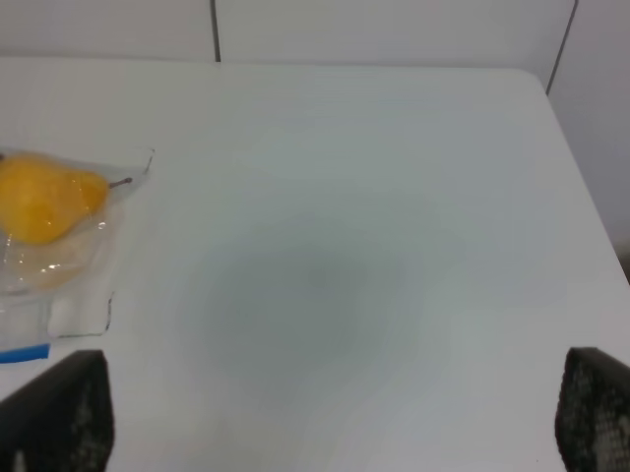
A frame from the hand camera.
Prompt: how far away is point column 166, row 408 from point column 525, row 446
Report lengths in centimetres. Roughly is fine.
Response: 24

Prompt: Okay, point column 352, row 305 versus point column 305, row 111: which one's closer to the camera?
Response: point column 352, row 305

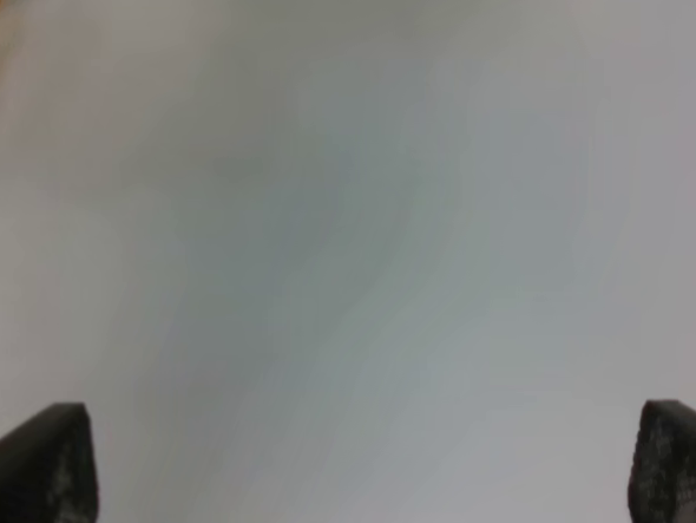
Prompt: how far away is point column 649, row 498 from point column 549, row 161
Report lengths in centimetres. Roughly is fine.
Response: 32

Prompt: Okay, point column 649, row 498 versus point column 585, row 492: which one's closer to the camera?
Response: point column 649, row 498

